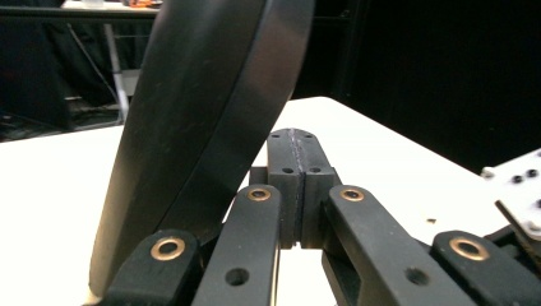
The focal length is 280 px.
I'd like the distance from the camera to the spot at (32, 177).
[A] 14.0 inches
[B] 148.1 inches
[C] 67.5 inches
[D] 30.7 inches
A
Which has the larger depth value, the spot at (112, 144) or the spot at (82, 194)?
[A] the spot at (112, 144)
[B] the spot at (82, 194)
A
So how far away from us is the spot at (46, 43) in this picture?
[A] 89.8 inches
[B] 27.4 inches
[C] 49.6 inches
C
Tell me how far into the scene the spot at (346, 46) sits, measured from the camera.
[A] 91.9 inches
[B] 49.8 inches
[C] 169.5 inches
B
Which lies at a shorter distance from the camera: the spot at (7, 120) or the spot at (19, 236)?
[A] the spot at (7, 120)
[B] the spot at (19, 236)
B
